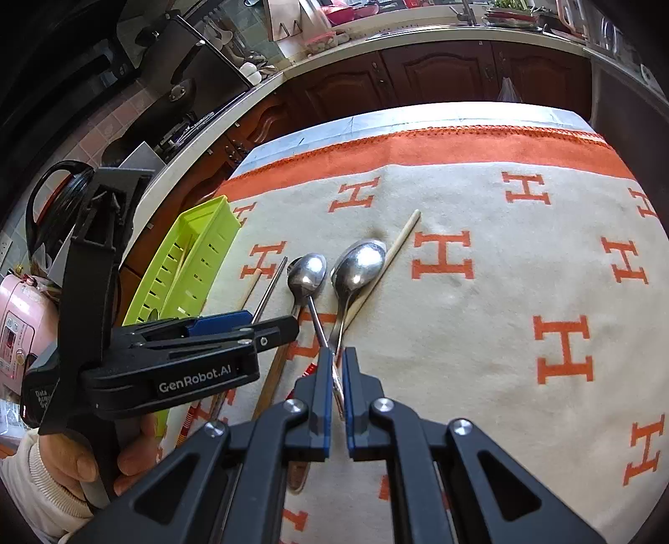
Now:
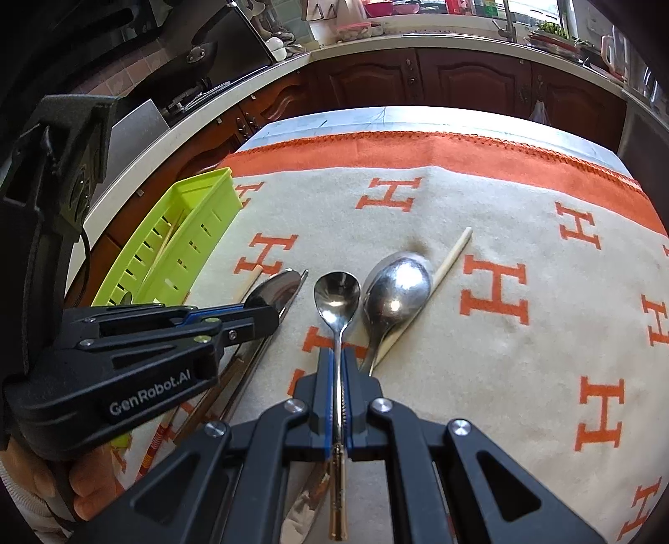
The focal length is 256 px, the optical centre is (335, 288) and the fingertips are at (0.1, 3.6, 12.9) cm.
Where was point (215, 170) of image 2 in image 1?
[214, 199]
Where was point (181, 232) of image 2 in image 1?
[193, 253]
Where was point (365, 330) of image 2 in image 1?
[334, 302]
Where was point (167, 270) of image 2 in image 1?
[186, 285]
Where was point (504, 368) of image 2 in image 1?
[453, 315]
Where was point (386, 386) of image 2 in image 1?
[356, 340]
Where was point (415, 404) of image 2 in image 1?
[380, 350]
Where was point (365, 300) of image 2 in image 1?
[333, 280]
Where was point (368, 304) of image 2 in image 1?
[336, 282]
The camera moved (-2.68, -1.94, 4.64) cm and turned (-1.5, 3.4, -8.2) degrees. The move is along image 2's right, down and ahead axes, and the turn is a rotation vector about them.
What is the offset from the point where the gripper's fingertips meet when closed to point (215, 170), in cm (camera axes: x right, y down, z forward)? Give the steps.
Same point in image 1: (214, 199)
Lens distortion: too large to triangulate
Depth by eye ≈ 23.2 cm
Right of the camera ≈ -12.9 cm
Down from the camera ≈ -12.6 cm
From the fingertips = (right, down, depth) − fingertips = (-12.9, -12.6, 23.2) − (0.1, 3.6, 12.9) = (-13.0, -16.2, 10.3) cm
Between the fingers? no
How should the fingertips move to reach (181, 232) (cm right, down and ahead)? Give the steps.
Same point in image 1: (193, 253)
Lens distortion: too large to triangulate
Depth by eye ≈ 18.6 cm
Right of the camera ≈ -13.2 cm
Down from the camera ≈ -4.8 cm
From the fingertips = (right, down, depth) − fingertips = (-13.2, -4.8, 18.6) − (0.1, 3.6, 12.9) = (-13.3, -8.4, 5.7) cm
Between the fingers? no
